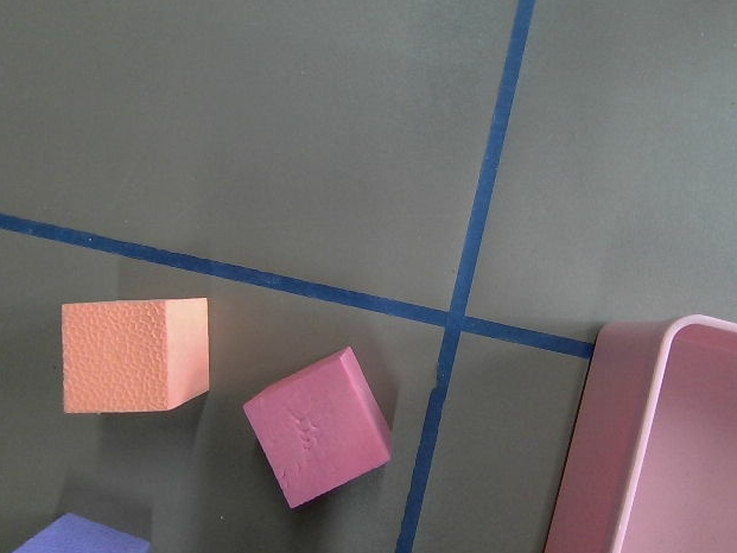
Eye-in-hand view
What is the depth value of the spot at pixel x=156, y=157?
Approx. 36.2 centimeters.
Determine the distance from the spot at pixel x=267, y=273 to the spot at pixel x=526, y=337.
Approx. 17.0 centimeters.
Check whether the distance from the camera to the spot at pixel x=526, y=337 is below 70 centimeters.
Yes.
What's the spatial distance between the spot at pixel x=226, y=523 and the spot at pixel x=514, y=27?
Approx. 36.9 centimeters.
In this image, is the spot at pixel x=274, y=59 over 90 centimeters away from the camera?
No.
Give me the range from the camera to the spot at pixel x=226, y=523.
Approx. 35.9 centimeters.
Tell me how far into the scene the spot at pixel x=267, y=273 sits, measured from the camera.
Approx. 35.7 centimeters.
